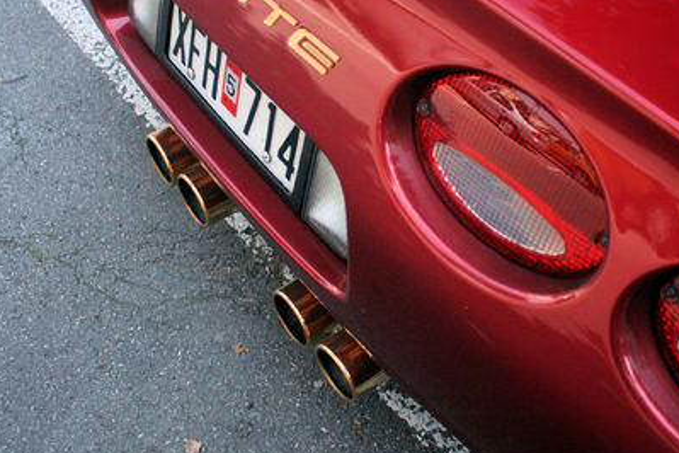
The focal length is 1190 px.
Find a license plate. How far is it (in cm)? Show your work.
Position in the image: (235, 101)
Opposite edges: (162, 11), (302, 179)
Size in the image = √((302 − 162)² + (179 − 11)²) = 219 px
Actual size ≈ 22.5 cm
Distance = focal length × actual size / size in the image = 1190 × 22.5 / 219 = 122.3 cm
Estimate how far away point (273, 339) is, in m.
1.497
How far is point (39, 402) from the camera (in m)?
1.416
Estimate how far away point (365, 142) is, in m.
1.036
